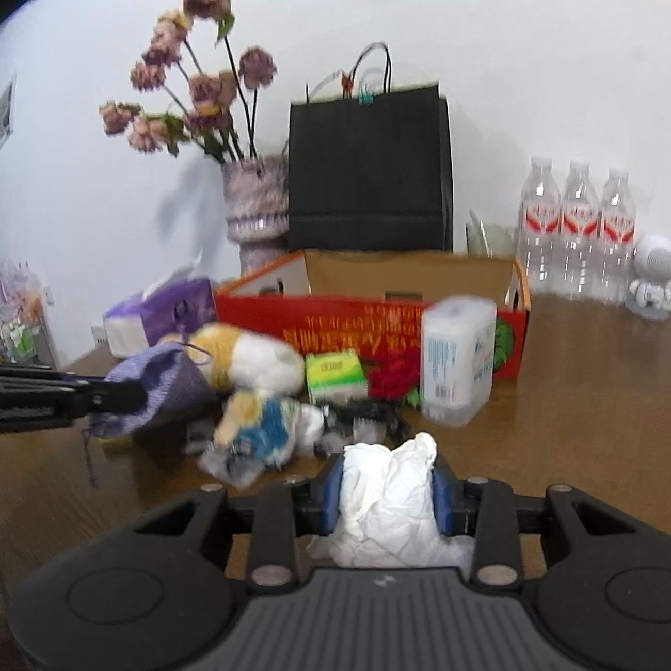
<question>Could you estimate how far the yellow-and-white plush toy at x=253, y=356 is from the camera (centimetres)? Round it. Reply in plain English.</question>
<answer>The yellow-and-white plush toy at x=253, y=356 sits 31 cm from the camera.</answer>
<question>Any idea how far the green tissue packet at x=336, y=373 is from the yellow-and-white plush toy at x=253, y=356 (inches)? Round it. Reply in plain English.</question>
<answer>The distance of the green tissue packet at x=336, y=373 from the yellow-and-white plush toy at x=253, y=356 is about 3 in.</answer>
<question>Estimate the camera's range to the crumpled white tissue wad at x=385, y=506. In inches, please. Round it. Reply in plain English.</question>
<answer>The distance from the camera to the crumpled white tissue wad at x=385, y=506 is 4 in.</answer>
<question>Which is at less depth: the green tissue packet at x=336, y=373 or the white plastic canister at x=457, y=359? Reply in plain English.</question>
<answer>When the green tissue packet at x=336, y=373 and the white plastic canister at x=457, y=359 are compared by distance to the camera, the closer is the white plastic canister.</answer>
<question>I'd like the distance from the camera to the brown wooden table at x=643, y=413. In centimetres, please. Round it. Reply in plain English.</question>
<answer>In camera coordinates, the brown wooden table at x=643, y=413 has a depth of 29 cm.</answer>
